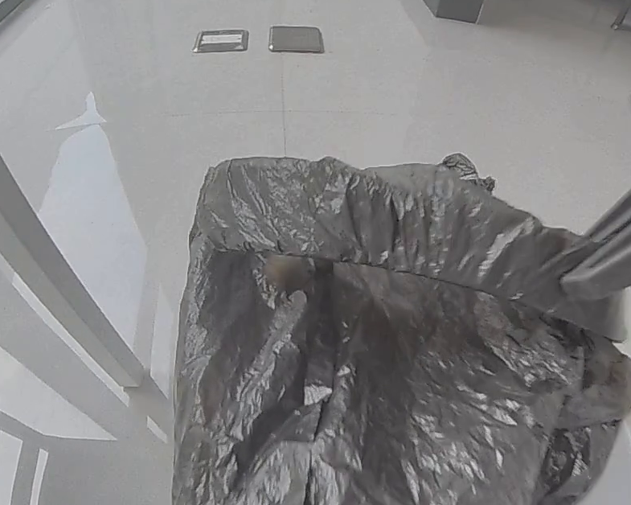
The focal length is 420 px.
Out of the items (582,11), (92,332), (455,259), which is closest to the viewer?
(455,259)

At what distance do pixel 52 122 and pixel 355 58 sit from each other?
25.10 inches

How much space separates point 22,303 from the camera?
0.490m

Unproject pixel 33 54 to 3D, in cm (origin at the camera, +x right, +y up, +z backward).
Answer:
(-72.6, 54.2, -96.3)

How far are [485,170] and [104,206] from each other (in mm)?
617

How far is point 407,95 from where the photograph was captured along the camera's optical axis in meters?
0.840

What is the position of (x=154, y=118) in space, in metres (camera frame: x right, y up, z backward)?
(-0.290, 0.249, -0.746)

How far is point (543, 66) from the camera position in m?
1.059

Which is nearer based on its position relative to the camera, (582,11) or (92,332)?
(92,332)

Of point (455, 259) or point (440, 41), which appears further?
point (440, 41)

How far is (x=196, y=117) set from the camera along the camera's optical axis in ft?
2.460

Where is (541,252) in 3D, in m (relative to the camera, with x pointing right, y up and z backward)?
(0.078, 0.003, -0.133)

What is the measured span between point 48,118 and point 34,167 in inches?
6.19

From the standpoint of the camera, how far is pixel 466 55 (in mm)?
1020

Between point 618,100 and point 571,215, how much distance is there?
0.668 metres

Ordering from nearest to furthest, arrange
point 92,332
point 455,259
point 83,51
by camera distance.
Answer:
1. point 455,259
2. point 92,332
3. point 83,51

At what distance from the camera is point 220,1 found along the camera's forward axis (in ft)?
3.765

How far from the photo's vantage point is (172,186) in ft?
2.066

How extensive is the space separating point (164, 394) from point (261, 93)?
59.7cm

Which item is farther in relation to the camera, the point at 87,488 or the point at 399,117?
the point at 399,117

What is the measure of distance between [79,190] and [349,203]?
2.070 feet

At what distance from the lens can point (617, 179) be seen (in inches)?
29.35

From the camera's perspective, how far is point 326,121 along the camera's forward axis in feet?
2.476
